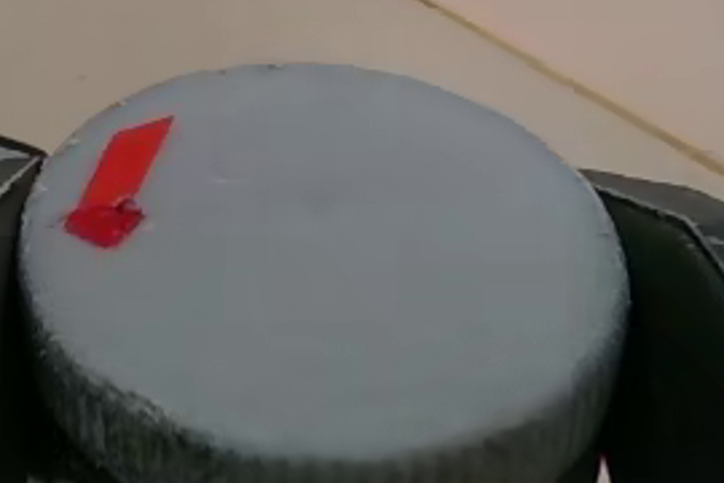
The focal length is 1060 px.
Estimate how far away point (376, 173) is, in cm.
8.9
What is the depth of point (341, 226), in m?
0.08
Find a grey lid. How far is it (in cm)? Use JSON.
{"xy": [347, 336], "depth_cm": 7.4}
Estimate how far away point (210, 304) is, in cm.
7.6
